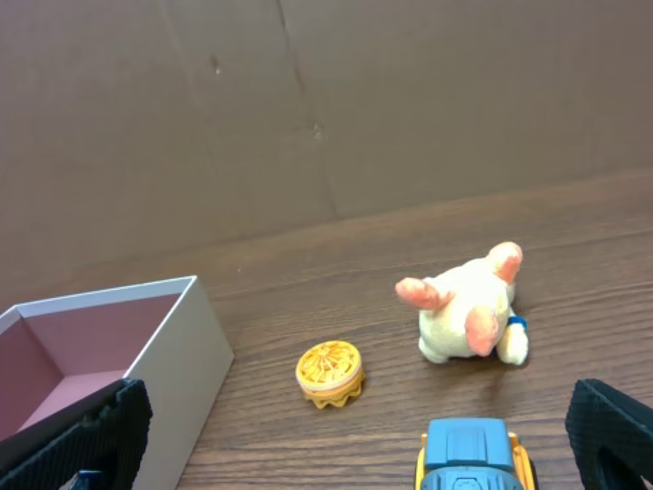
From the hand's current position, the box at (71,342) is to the left.
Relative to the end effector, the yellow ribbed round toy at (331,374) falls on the left.
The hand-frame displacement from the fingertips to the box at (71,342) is 10.9 inches to the left, 7.6 inches down and 10.8 inches forward.
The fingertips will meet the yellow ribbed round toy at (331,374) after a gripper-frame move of 0.7 inches to the left, 6.2 inches down and 7.4 inches forward.
